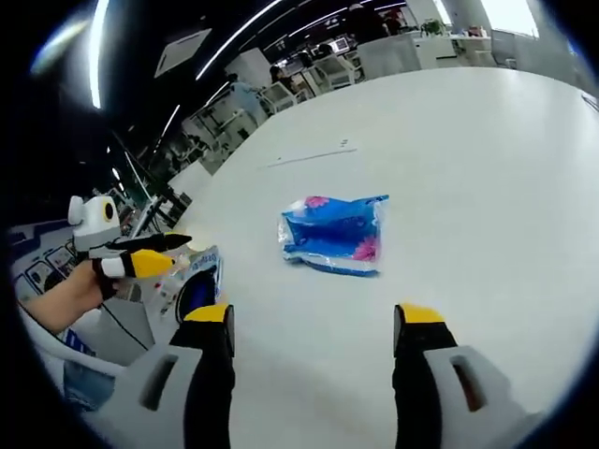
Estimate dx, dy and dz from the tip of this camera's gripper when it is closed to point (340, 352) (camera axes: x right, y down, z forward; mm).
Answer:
(18, 71, 28)

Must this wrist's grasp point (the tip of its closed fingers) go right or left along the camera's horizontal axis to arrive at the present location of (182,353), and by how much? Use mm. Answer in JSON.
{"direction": "left", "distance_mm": 62}

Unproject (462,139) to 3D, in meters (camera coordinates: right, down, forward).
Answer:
(0.255, -0.132, 0.235)

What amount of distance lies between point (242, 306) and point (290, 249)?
111mm

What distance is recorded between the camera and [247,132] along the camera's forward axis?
4356 mm

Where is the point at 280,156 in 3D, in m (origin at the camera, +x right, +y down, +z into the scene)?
(-0.082, -0.177, 0.534)

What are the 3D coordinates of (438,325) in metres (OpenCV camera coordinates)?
(0.057, 0.047, 0.064)

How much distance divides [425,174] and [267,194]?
317 millimetres

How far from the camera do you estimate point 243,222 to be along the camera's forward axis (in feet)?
1.317

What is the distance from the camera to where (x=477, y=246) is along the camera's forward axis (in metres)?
0.145

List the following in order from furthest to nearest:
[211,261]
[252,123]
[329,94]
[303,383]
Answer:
[252,123] > [329,94] > [211,261] > [303,383]

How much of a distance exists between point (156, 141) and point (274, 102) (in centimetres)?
382.0

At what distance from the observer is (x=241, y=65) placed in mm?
3848

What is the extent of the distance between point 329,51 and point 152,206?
8.613 feet

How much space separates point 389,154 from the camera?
0.303m

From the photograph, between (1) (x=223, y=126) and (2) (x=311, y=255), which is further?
(1) (x=223, y=126)

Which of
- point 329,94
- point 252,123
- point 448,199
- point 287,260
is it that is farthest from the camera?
point 252,123

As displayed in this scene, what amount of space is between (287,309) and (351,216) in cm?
13.1

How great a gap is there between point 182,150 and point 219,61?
2.644 m

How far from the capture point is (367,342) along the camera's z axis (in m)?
0.150

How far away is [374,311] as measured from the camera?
0.551 ft

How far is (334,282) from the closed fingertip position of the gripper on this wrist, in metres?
0.087

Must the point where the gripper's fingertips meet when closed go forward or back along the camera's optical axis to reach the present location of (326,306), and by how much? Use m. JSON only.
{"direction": "forward", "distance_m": 0.069}

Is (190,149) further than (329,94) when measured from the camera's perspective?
Yes

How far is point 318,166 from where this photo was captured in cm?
39.2

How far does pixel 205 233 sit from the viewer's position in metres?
0.479

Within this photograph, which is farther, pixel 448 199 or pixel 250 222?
pixel 250 222
